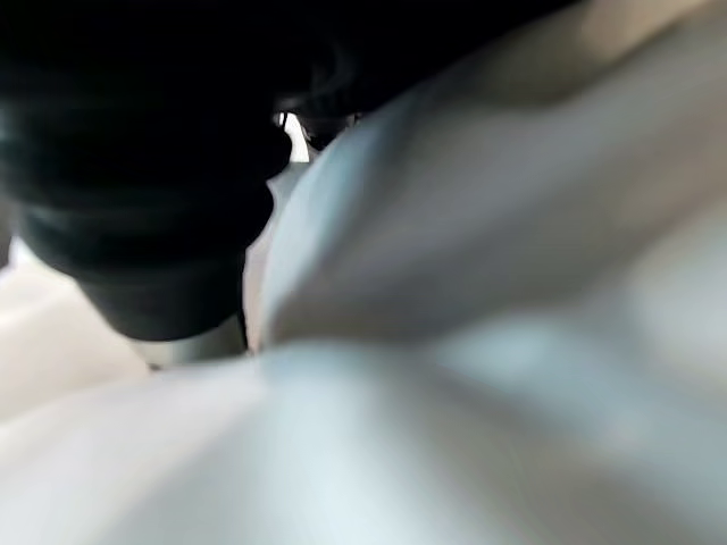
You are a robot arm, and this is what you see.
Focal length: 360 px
Input: What's the camera's distance to the point at (512, 518)? Don't use digits.
Output: Eight centimetres
Input: The point at (415, 504) — depth? Don't use digits.
Output: Nine centimetres
Input: Estimate the distance from the camera to the point at (326, 522). Don't use digits.
Output: Nine centimetres
Input: What distance is the point at (200, 479) from the camera at? Don't use digits.
Output: Eleven centimetres
Input: What depth does the camera see the point at (184, 463) at? Don't use digits.
Output: Twelve centimetres
